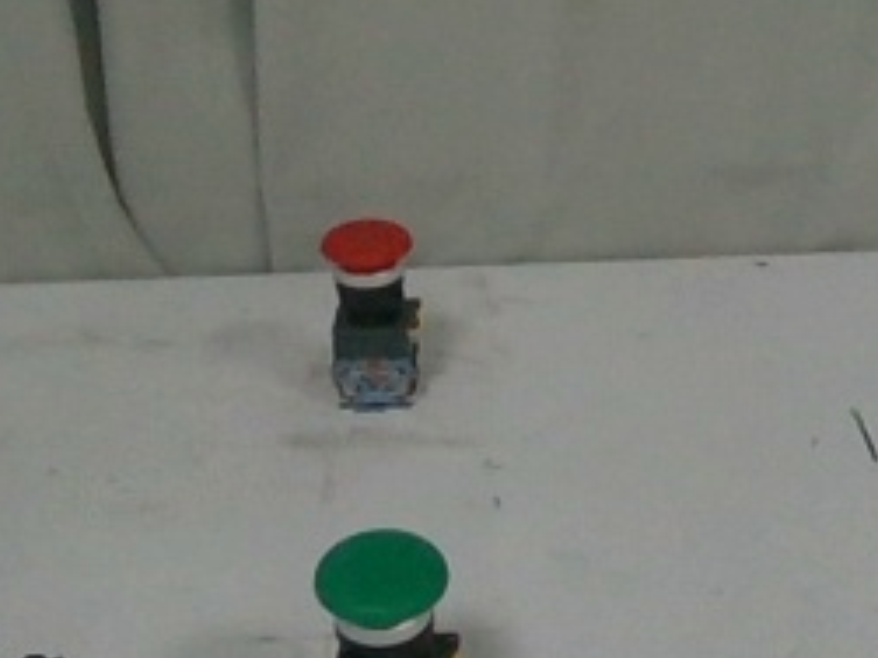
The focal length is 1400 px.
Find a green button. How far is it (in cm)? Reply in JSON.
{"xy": [383, 579], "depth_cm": 39.1}
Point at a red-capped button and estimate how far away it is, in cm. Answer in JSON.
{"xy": [358, 246], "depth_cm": 57.7}
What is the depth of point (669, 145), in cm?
67.1
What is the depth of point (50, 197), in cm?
67.7
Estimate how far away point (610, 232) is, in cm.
70.3
